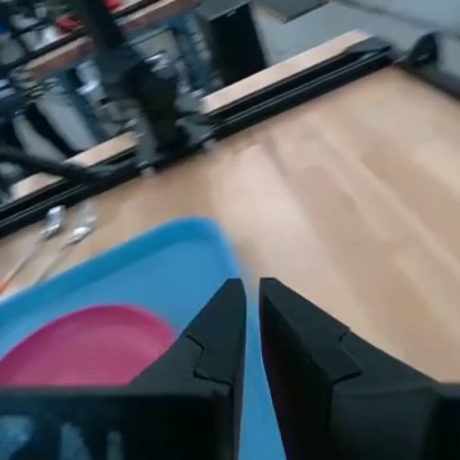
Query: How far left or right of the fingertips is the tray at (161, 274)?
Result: 8.2cm left
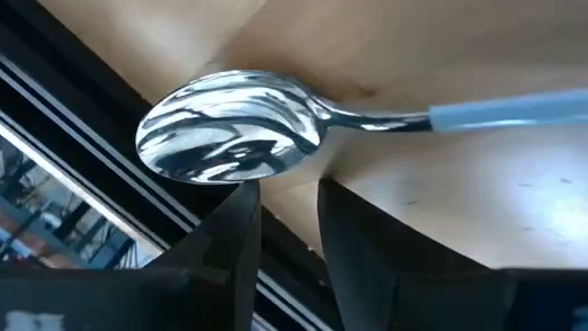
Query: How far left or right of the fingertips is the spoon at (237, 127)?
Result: 1.3cm left
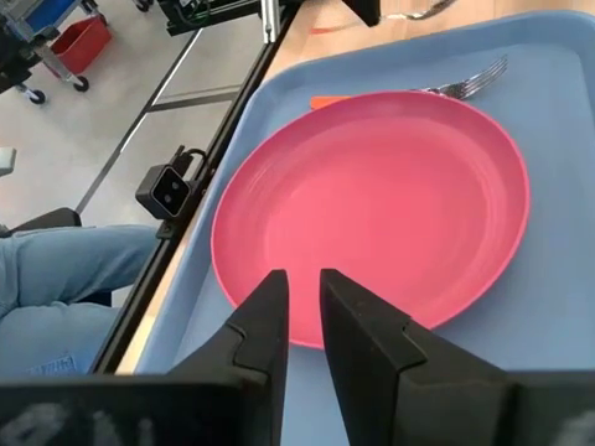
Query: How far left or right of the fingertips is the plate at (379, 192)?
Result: 8.2cm right
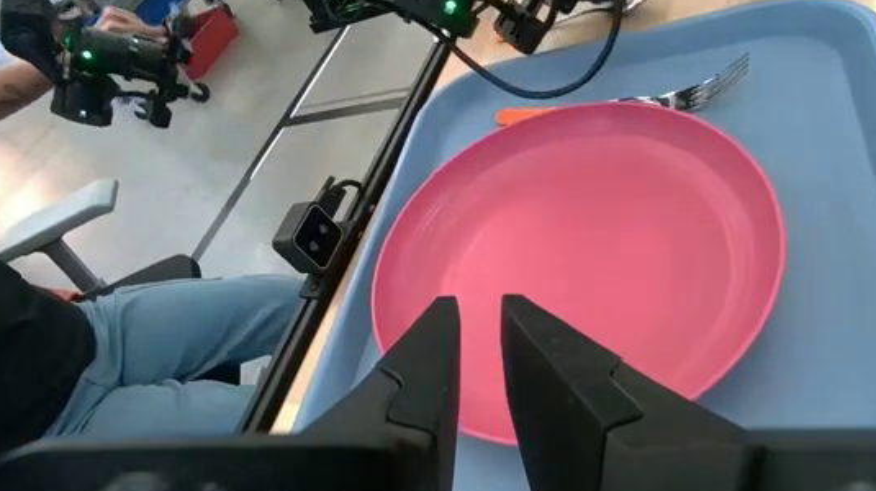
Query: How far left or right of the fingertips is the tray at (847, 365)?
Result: 18.1cm right
